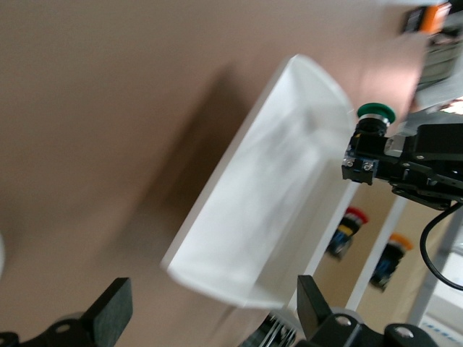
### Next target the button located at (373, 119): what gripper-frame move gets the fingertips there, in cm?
To get to the button located at (373, 119): 18 cm to the right, 12 cm up and 19 cm forward.

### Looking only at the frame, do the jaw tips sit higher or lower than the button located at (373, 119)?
In the frame, the jaw tips appear lower than the button located at (373, 119).

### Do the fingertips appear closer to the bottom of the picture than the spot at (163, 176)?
Yes.

